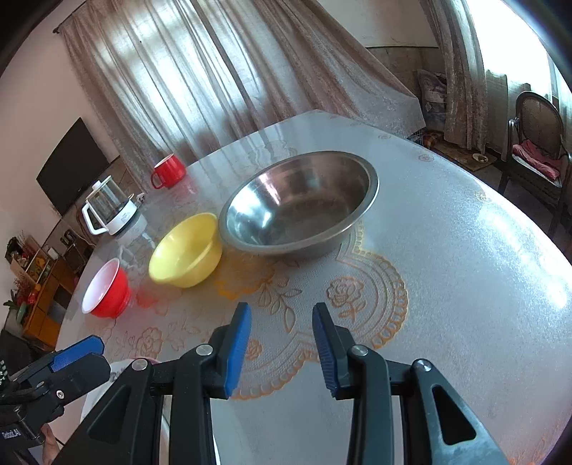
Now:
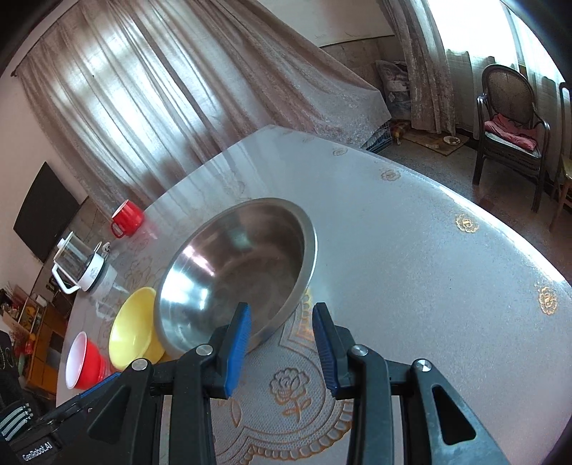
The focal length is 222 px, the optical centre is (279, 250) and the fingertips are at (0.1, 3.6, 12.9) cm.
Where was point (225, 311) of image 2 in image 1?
[282, 237]
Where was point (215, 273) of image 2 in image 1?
[279, 202]
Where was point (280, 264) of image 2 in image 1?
[336, 204]
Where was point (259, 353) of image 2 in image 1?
[315, 265]
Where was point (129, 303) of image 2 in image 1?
[180, 226]
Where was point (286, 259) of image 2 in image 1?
[343, 200]
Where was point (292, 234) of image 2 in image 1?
[355, 179]
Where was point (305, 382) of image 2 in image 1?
[360, 288]
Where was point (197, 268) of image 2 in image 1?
[266, 193]
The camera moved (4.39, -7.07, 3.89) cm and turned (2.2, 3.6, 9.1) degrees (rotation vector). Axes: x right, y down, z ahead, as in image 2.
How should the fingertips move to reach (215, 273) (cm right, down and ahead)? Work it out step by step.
Same point in image 1: (279, 202)
Lens distortion: small
With the camera's turn undone = (279, 202) rotated by (-2.2, -3.6, -9.1) degrees = (258, 212)
Parallax in y = 212 − 273 = -61 px
Pixels from centre = 212 − 250 = -38 px
Depth = (focal length × move down − pixels from centre × move ahead) ÷ parallax = (222 × (-7.07) − (-38) × 3.89) ÷ (-61) = (-1569.54 − (-147.82)) ÷ (-61) = -1421.72 ÷ (-61) = 23.3 cm
Right of the camera ≈ -7.1 cm
Down from the camera ≈ 2.4 cm
From the fingertips = (right, down, depth) − fingertips = (-7.1, 2.4, 23.3) − (0.1, 3.6, 12.9) = (-7.2, -1.2, 10.4) cm
Between the fingers? no
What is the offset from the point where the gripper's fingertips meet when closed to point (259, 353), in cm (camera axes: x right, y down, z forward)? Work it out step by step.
Same point in image 1: (315, 265)
Lens distortion: too large to triangulate
Depth by eye ≈ 17.9 cm
Right of the camera ≈ -1.8 cm
Down from the camera ≈ 9.0 cm
From the fingertips = (right, down, depth) − fingertips = (-1.8, 9.0, 17.9) − (0.1, 3.6, 12.9) = (-1.9, 5.4, 5.0) cm
Between the fingers? no
